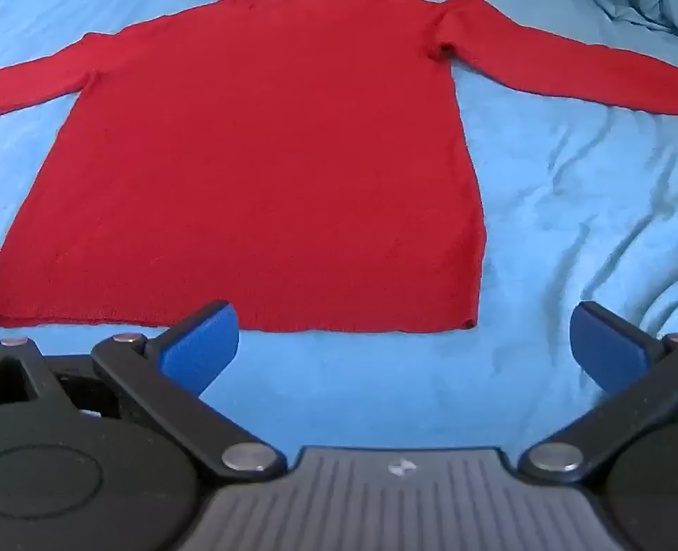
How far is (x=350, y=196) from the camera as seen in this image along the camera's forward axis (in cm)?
43.9

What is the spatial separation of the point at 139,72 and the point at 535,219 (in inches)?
19.82

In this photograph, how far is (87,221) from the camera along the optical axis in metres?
0.447

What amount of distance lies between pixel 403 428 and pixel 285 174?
0.250 m

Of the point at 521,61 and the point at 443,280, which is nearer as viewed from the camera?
the point at 443,280

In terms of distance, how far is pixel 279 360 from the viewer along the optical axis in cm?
36.2

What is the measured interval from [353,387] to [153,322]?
0.535 feet

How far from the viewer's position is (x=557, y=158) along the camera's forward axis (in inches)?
18.02

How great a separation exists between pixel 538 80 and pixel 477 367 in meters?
0.353

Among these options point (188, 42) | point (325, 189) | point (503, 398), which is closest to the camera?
point (503, 398)

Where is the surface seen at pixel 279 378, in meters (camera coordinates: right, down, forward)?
(-0.042, 0.072, 0.353)

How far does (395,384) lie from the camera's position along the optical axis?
34.4 centimetres

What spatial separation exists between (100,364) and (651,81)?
616 millimetres

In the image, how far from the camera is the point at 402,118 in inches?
19.52

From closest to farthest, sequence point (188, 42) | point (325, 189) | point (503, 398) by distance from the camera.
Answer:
point (503, 398)
point (325, 189)
point (188, 42)

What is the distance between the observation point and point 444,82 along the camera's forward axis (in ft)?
1.745

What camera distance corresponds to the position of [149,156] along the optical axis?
48.9 centimetres

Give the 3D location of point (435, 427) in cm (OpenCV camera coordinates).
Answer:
(6.0, 10.0, 32.4)

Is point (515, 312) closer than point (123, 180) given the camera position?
Yes

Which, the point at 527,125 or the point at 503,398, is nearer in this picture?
the point at 503,398

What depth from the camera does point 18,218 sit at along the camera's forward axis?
45.6 cm

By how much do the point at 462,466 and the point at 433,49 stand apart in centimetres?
58.6

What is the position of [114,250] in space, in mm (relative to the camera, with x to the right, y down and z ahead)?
(-198, -17, 425)
